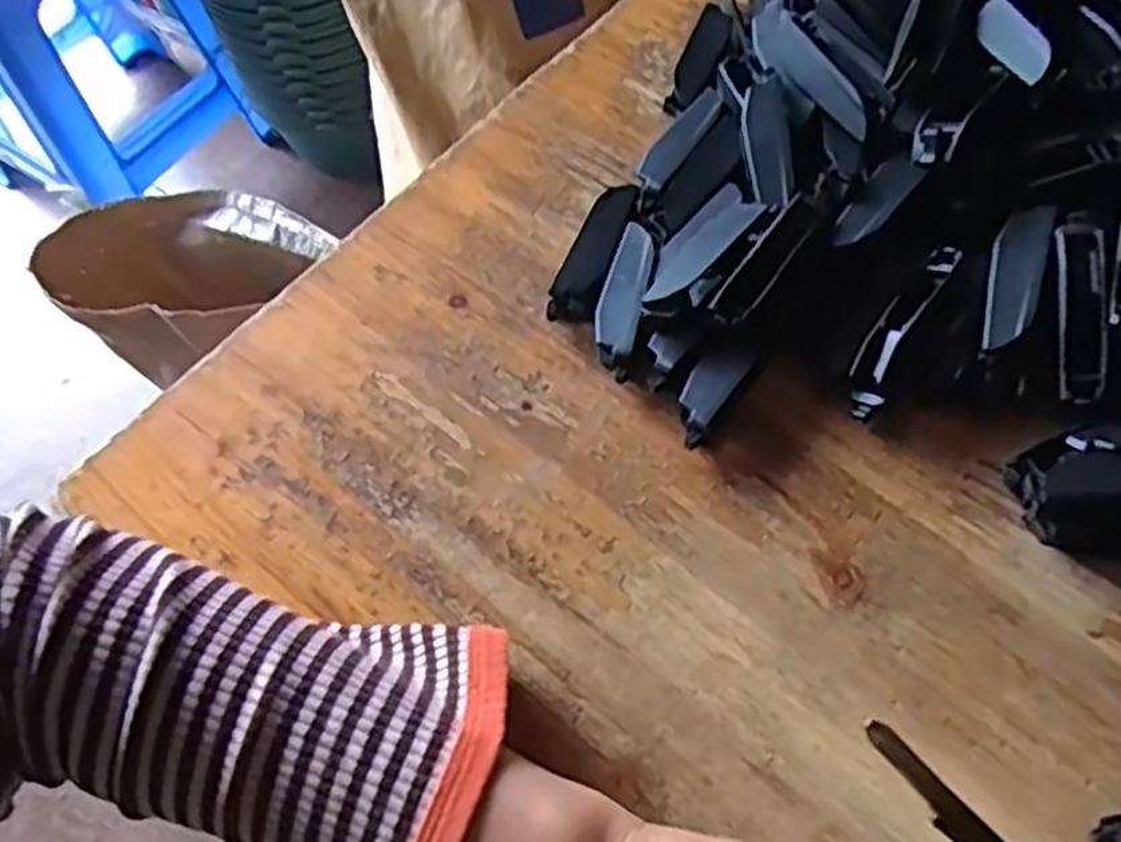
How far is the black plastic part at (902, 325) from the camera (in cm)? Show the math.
Endpoints: (945, 244), (852, 416)
Actual size ≈ 7.7 cm
Size in the image = √((945 - 852)² + (416 - 244)²) = 196 px
Focal length ≈ 870 px
Distance = focal length · actual size / size in the image = 870 · 7.7 / 196 = 34.2 cm
